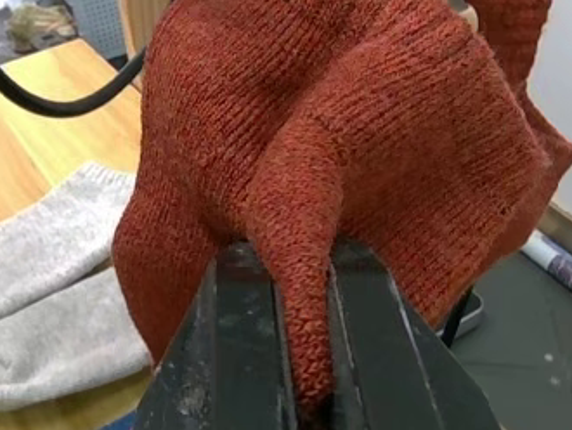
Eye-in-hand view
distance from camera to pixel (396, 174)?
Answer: The estimated depth of pixel (396, 174) from the camera is 9.8 centimeters.
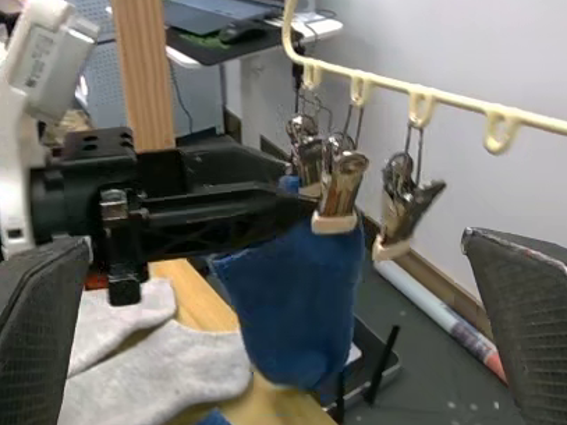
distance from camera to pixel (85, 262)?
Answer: The estimated depth of pixel (85, 262) from the camera is 10.2 centimeters.
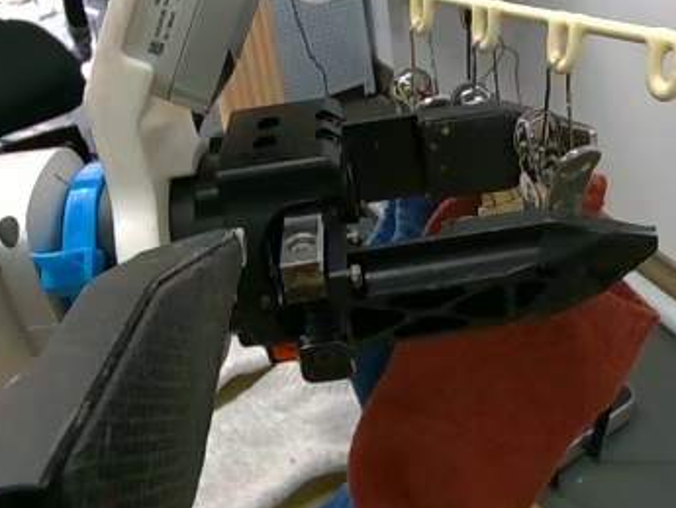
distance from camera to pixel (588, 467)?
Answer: The estimated depth of pixel (588, 467) from the camera is 110.8 centimeters.
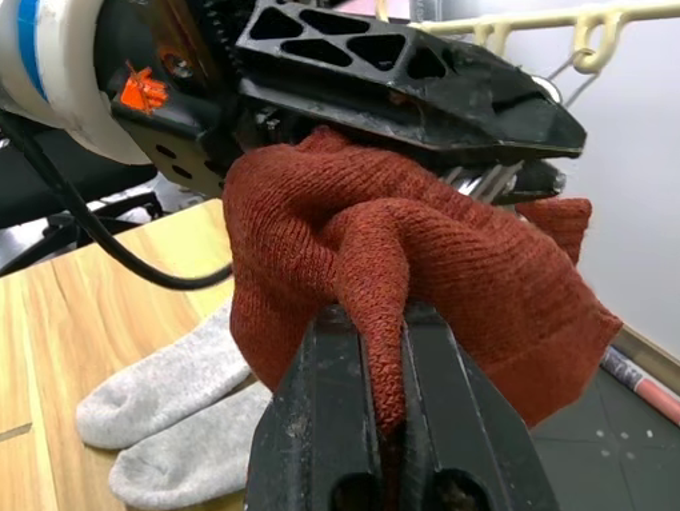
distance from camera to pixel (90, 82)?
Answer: The estimated depth of pixel (90, 82) from the camera is 13.5 centimeters.
